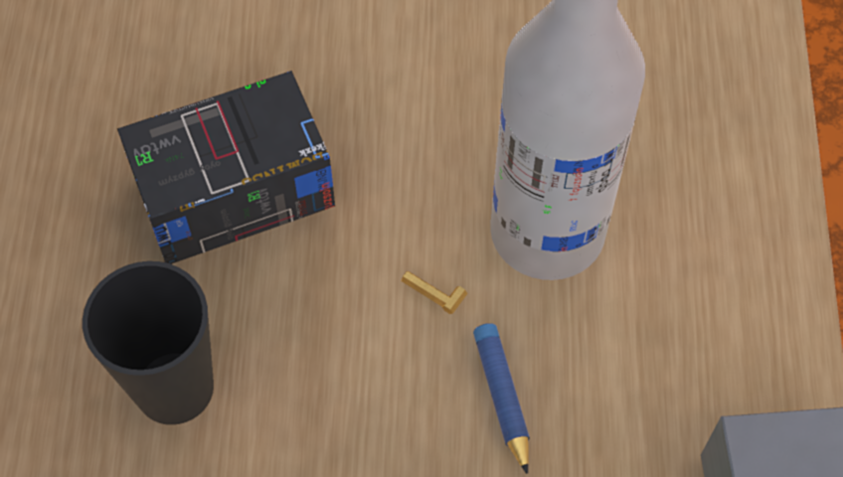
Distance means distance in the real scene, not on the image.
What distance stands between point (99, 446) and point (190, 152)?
0.189 meters

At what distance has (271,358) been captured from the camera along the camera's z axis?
889 mm

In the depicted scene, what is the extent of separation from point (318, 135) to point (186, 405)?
0.186m

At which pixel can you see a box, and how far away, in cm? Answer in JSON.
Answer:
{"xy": [229, 166], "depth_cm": 87.8}

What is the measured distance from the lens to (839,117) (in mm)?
1746

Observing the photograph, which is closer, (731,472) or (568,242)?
(731,472)

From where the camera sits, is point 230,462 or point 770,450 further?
point 230,462

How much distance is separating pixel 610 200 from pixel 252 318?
9.39 inches

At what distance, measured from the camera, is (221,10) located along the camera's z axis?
101.5 cm

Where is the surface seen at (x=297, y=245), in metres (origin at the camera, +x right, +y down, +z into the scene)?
(-0.081, 0.005, 0.926)

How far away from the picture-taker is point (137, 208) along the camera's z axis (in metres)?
0.939

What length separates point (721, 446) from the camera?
0.802 metres

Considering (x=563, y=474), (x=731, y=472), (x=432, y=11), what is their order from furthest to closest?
(x=432, y=11) → (x=563, y=474) → (x=731, y=472)

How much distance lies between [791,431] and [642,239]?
0.603 feet

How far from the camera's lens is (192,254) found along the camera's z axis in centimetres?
92.0

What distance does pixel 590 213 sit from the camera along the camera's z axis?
0.843 meters

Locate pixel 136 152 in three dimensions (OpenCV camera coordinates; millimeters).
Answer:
(-177, -54, 883)

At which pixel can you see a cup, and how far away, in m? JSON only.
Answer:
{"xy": [153, 335], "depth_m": 0.863}

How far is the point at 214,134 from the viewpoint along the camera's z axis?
0.889m
